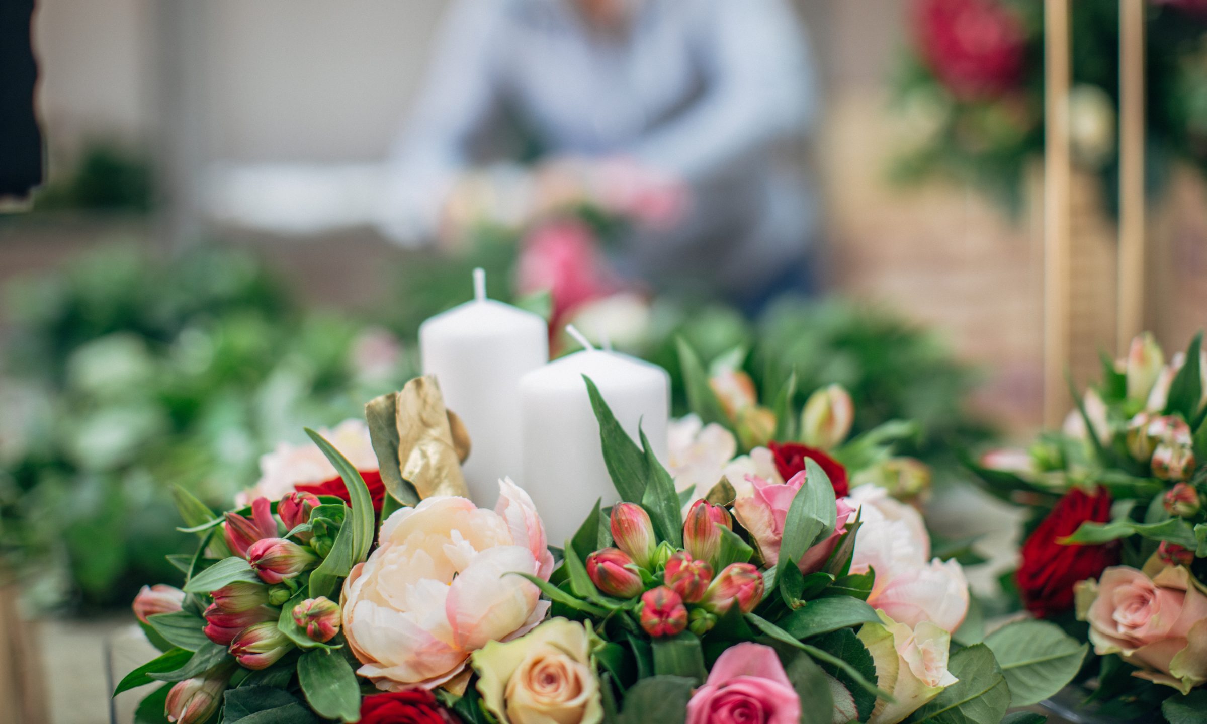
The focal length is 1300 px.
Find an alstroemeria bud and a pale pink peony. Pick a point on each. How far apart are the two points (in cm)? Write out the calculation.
Alstroemeria bud: at (234, 622), depth ~ 58.1 cm
Pale pink peony: at (445, 589), depth ~ 56.3 cm
Difference across the image ~ 9.8 cm
Depth difference = 58.1 - 56.3 = 1.8 cm
Distance = sqrt(difference across the image**2 + depth difference**2) = sqrt(9.8**2 + 1.8**2) = 10.0 cm
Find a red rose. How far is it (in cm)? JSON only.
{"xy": [1060, 559], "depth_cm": 68.8}
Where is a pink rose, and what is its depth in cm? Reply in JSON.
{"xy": [774, 516], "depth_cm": 59.2}
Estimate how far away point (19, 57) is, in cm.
70.5
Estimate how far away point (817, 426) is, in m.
0.761
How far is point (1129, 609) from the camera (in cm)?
64.5
